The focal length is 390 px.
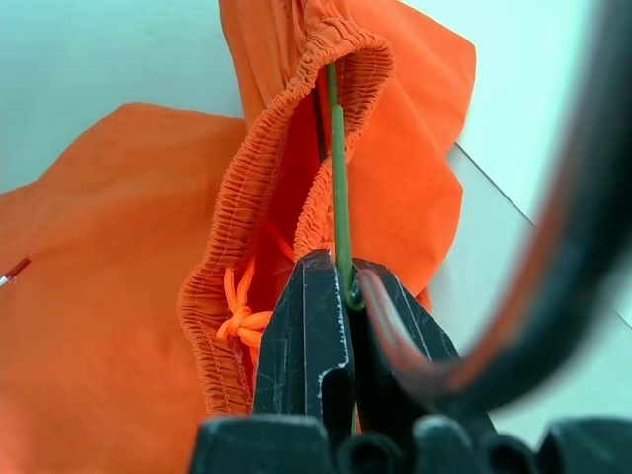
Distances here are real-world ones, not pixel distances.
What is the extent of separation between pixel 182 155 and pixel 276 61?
124 millimetres

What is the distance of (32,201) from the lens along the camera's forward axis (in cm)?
22.2

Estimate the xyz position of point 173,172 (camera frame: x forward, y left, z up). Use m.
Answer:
(0.221, 0.079, 0.037)

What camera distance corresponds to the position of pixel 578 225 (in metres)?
0.060

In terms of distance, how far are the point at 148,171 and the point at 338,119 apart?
0.147 m

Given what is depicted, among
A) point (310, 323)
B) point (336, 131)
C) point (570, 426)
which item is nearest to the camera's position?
point (570, 426)

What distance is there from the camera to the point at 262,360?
6.2 cm

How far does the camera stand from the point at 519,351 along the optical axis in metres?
0.066

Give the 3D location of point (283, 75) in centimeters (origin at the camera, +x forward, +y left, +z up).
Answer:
(12.1, 0.9, 5.1)

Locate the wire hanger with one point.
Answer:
(338, 173)

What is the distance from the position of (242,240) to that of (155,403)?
0.092 meters

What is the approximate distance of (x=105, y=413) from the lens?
160mm

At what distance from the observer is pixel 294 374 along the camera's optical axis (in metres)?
0.060

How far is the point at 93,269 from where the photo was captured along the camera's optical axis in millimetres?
191

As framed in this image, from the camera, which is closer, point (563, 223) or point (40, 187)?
point (563, 223)

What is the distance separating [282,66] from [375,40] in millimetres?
29

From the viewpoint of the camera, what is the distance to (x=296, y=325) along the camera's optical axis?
0.214 feet
